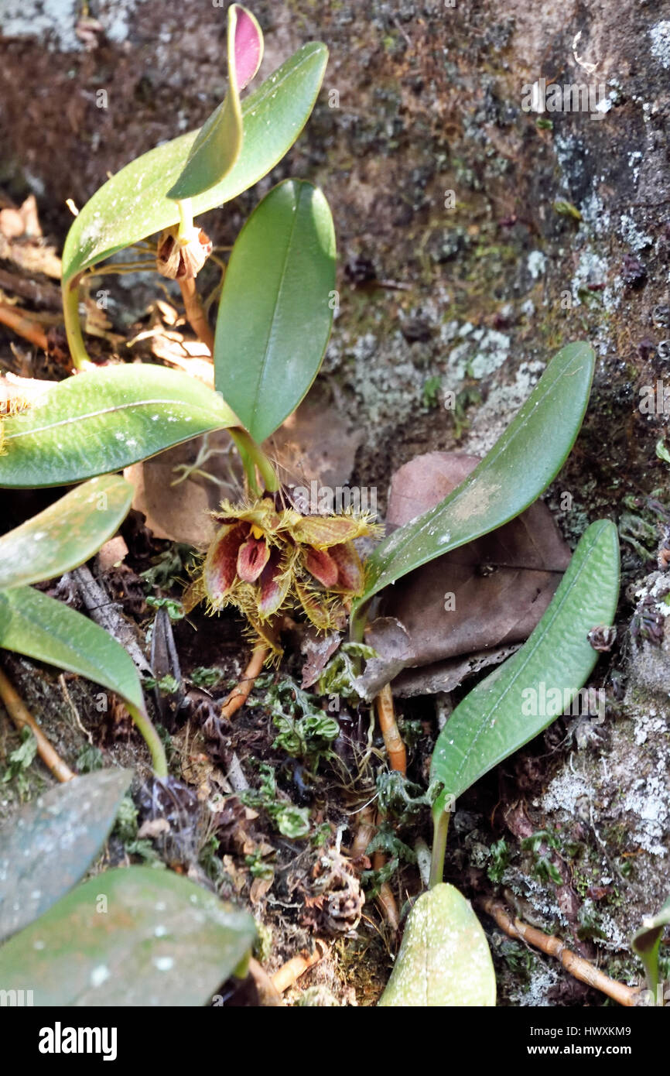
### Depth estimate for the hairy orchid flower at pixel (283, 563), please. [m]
It's 0.349m away.

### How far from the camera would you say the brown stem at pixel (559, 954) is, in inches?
The brown stem at pixel (559, 954) sits about 12.7in away.

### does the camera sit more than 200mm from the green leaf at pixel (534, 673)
Yes

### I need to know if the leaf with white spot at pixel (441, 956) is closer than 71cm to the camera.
Yes

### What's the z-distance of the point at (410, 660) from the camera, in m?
Looks like 0.345m.

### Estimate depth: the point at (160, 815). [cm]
It's roughly 31.3cm from the lens.

